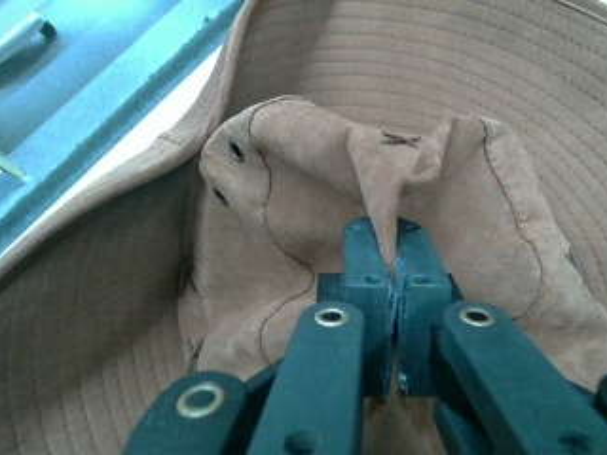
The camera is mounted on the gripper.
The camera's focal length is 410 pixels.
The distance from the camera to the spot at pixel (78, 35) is 1.67m.
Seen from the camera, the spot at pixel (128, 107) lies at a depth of 1.45m.
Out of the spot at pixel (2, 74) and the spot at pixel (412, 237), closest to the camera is the spot at pixel (412, 237).
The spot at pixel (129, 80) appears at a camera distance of 1.50m.
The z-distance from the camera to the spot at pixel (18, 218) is 1.36m.
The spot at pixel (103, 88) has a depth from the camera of 1.51m.
